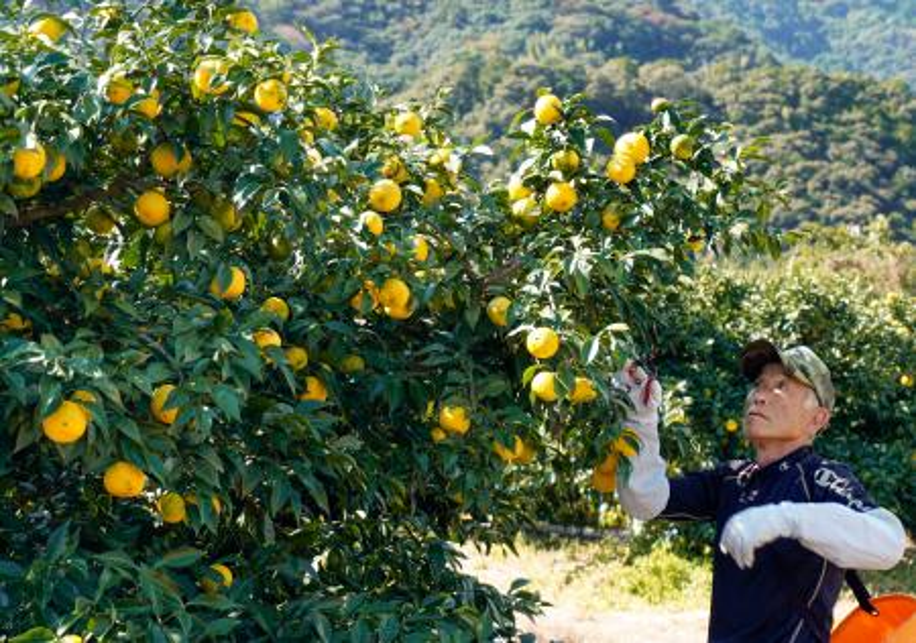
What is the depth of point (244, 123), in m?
2.042
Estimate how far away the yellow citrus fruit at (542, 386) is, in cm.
212.3
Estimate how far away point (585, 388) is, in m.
2.188
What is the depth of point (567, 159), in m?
2.391
